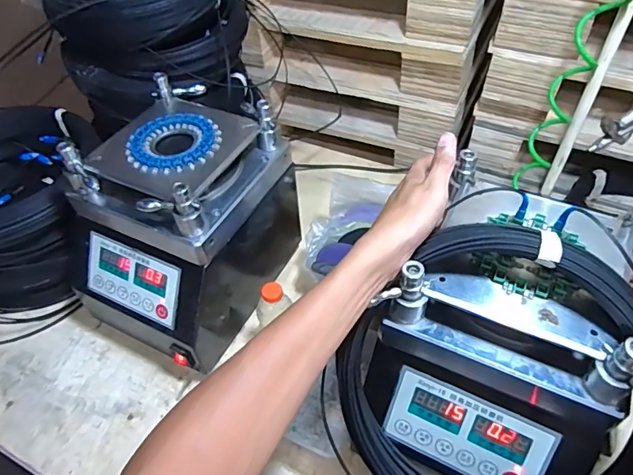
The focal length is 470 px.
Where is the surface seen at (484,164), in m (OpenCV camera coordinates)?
(0.350, -0.152, 0.974)

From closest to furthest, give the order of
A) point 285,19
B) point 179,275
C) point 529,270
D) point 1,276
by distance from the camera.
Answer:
1. point 529,270
2. point 179,275
3. point 1,276
4. point 285,19

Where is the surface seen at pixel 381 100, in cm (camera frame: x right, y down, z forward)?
(14.0, -29.4, 100.3)

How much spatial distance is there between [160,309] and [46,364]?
25.0 cm

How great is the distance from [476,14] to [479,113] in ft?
0.58

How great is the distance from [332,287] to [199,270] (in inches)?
9.44

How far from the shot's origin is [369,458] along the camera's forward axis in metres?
0.45

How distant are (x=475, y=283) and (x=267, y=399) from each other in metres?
0.22

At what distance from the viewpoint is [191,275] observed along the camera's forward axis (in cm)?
57.2

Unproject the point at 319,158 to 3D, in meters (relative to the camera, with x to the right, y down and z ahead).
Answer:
(0.006, -0.170, 1.009)

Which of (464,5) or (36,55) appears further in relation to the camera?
(36,55)

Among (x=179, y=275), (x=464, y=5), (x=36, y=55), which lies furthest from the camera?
(x=36, y=55)

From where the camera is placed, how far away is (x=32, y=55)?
3.732 ft

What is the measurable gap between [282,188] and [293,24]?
0.42 metres

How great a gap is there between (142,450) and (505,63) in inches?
32.12

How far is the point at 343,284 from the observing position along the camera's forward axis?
0.38 m

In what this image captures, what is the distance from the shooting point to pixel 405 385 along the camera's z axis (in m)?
0.48

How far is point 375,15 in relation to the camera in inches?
38.27

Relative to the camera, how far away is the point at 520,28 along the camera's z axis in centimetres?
78.0

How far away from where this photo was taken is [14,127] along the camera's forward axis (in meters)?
0.85

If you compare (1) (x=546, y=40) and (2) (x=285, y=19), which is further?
(2) (x=285, y=19)

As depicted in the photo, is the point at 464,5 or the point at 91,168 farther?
the point at 464,5

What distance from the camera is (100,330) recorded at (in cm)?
73.9
